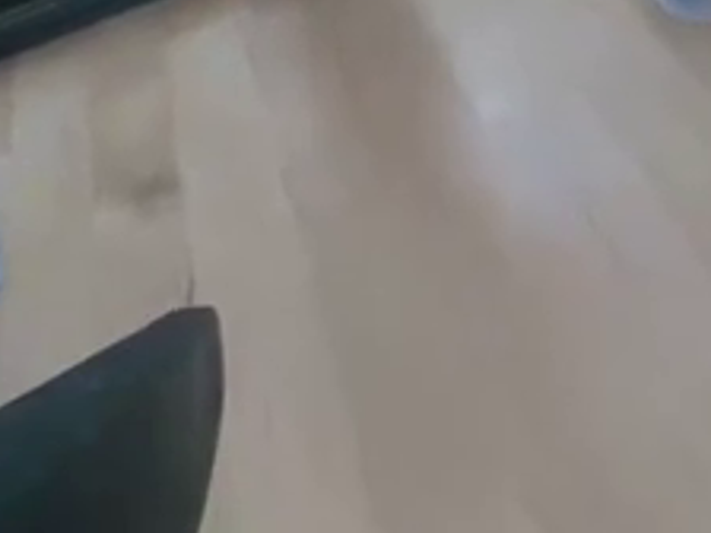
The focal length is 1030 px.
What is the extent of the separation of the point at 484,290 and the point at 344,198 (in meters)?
0.095

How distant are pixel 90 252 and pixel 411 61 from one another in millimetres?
183

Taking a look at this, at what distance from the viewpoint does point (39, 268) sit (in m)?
0.500

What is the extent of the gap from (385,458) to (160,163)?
23.6 cm

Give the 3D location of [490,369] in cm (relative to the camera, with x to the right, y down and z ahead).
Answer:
(4.9, 3.6, 36.7)

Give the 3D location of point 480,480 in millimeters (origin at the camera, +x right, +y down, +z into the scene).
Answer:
(42, 69, 338)

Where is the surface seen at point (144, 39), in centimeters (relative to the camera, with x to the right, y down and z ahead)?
(-12.7, -13.9, 63.1)

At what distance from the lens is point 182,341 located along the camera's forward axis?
100mm

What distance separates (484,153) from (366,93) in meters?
0.088

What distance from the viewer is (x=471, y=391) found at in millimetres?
363

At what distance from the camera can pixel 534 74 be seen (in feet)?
1.569

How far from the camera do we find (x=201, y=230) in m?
0.481

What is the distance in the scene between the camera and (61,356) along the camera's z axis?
1.478ft

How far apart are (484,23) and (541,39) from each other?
0.038m

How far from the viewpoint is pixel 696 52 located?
0.450m

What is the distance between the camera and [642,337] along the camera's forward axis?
1.161 feet

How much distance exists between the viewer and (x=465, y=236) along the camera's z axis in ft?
1.376

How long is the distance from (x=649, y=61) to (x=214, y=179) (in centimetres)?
21.5
